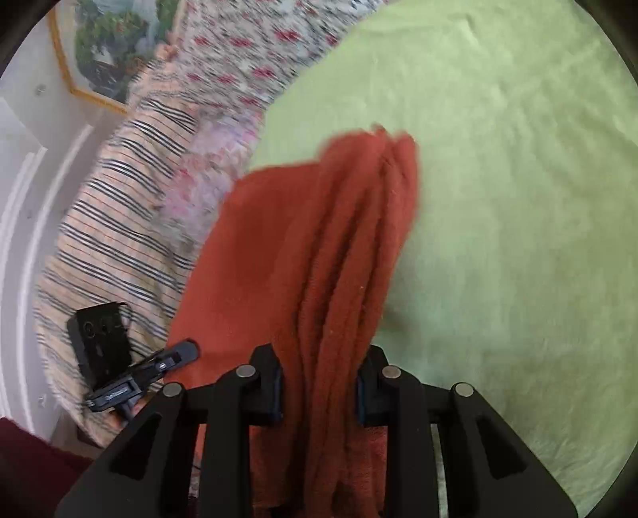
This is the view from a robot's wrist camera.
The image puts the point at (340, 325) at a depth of 9.3 cm.
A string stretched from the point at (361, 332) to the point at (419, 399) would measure 3.7 cm.
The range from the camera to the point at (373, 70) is 21.9 cm.
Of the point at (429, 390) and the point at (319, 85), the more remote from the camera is the point at (319, 85).
